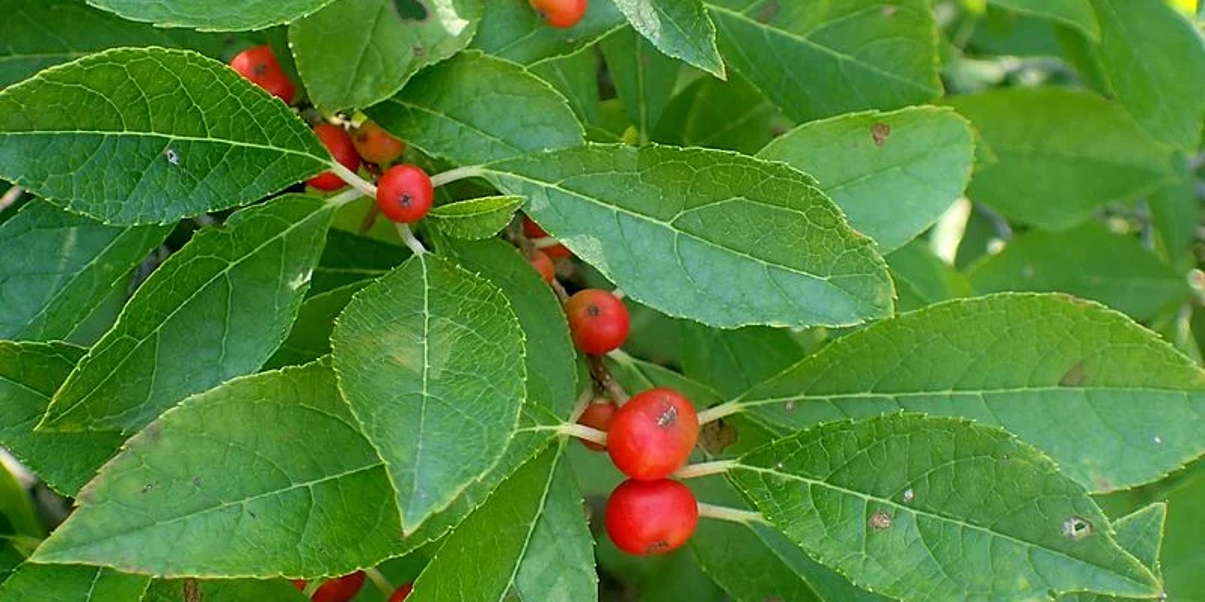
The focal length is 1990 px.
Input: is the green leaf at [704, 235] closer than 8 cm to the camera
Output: No
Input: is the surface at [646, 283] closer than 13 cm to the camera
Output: No
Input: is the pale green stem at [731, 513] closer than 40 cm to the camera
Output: Yes
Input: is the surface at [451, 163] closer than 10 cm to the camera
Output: No
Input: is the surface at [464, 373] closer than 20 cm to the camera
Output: Yes
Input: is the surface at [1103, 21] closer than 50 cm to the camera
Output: Yes
